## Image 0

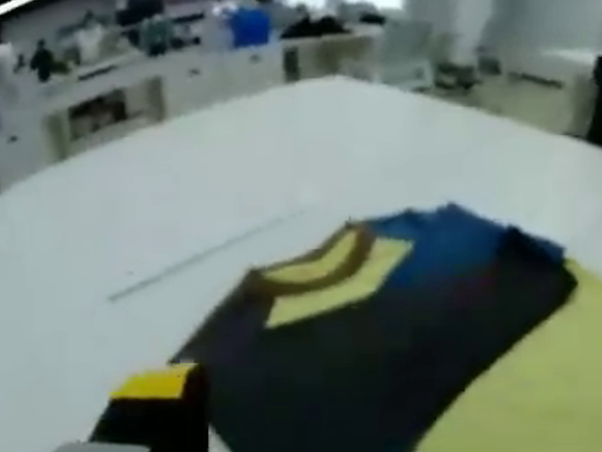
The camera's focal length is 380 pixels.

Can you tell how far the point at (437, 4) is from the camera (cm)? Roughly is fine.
The camera is 360 centimetres from the point at (437, 4).
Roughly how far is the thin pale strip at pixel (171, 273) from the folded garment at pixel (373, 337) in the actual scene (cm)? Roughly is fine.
Best guess: 22 centimetres.
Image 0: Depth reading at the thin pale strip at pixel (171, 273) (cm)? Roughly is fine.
About 38 centimetres from the camera.
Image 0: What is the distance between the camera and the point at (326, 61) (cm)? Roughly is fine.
I'd say 302 centimetres.
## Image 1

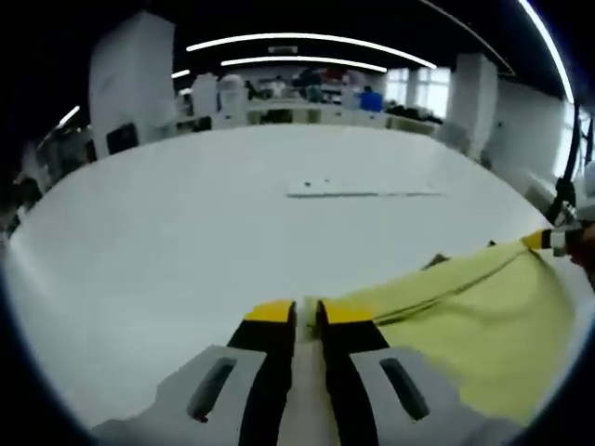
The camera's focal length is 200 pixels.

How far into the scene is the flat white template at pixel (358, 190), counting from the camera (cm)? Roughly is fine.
27 centimetres, roughly.
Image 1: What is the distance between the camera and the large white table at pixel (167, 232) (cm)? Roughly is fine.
Estimated at 18 centimetres.
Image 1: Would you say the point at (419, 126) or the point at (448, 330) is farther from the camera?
I think the point at (419, 126).
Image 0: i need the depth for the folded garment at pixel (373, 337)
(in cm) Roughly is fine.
It's roughly 27 centimetres from the lens.
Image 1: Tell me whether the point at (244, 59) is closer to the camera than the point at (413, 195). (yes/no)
No.
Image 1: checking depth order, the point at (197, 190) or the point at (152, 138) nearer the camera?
The point at (197, 190) is closer.
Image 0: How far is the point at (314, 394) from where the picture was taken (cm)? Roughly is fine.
The depth is 24 centimetres.
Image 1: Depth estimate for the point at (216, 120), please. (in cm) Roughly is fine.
Maybe 171 centimetres.
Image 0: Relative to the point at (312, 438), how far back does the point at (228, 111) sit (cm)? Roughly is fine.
Looks like 68 centimetres.
